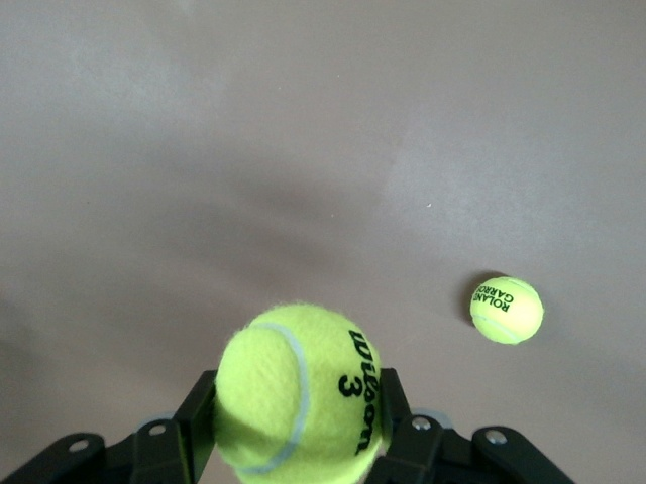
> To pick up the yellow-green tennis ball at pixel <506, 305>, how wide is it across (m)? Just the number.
0.065
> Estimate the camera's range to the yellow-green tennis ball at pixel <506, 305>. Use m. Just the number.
0.373
